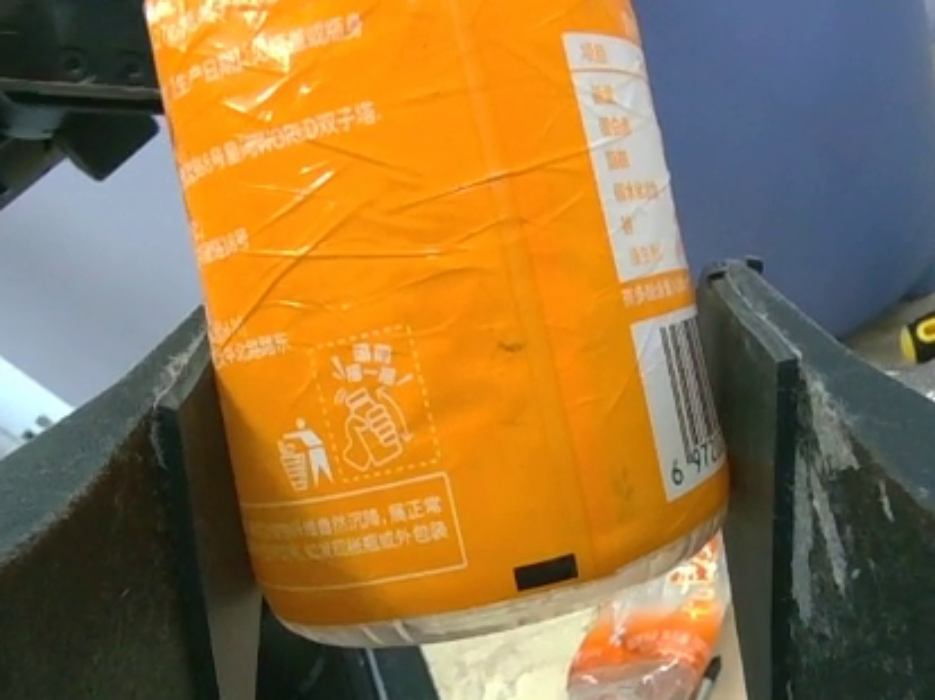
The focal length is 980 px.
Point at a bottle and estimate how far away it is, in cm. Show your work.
Pixel: (475, 443)
Endpoints: (204, 284), (670, 195)
Size in pixels = sqrt((670 - 204)^2 + (284 - 195)^2) = 474 px
Real size: about 6.2 cm
Distance = focal length * real size / size in pixels = 980 * 6.2 / 474 = 12.8 cm
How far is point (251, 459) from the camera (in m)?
0.12
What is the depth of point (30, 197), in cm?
66.9
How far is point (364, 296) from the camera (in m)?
0.12
